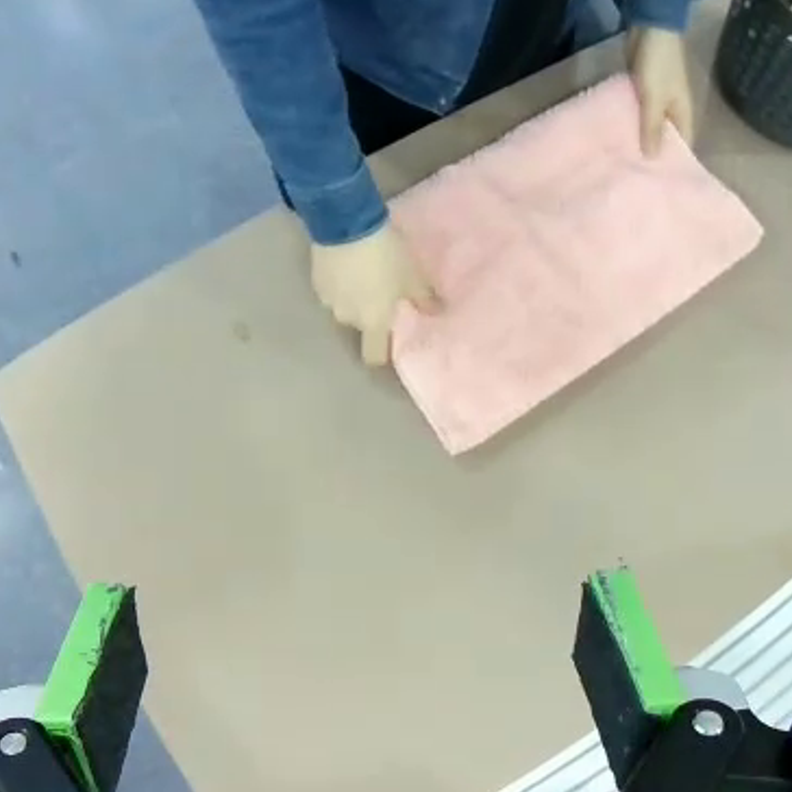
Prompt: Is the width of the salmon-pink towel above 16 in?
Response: no

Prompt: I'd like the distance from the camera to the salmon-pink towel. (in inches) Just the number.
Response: 29.5

